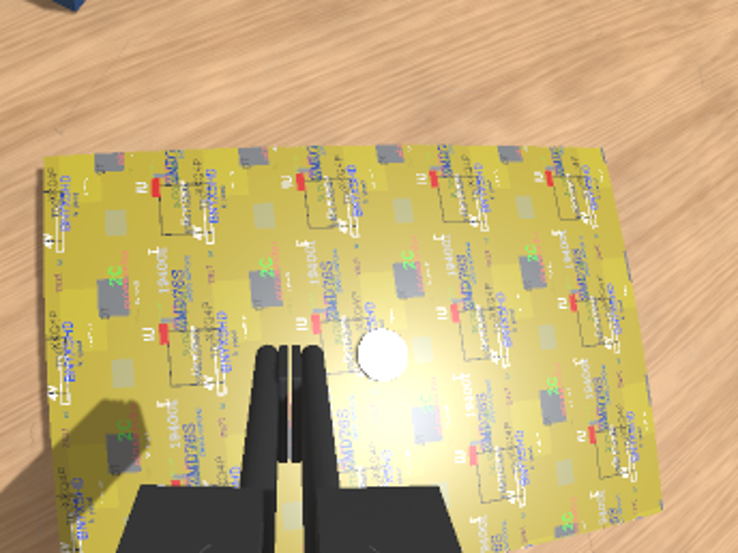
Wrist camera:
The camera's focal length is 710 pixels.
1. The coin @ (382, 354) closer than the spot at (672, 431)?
yes
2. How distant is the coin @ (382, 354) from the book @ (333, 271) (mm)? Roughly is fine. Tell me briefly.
Approximately 37 mm.
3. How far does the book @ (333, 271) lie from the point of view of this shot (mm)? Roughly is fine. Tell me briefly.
Around 272 mm.
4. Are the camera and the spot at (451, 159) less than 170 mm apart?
no
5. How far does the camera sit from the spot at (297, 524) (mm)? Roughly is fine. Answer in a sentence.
I'd say 246 mm.
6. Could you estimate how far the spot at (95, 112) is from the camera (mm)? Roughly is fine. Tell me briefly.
About 274 mm.
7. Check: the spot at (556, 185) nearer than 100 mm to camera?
no
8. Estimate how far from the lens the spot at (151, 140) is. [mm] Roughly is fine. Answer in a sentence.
It's roughly 278 mm from the lens.
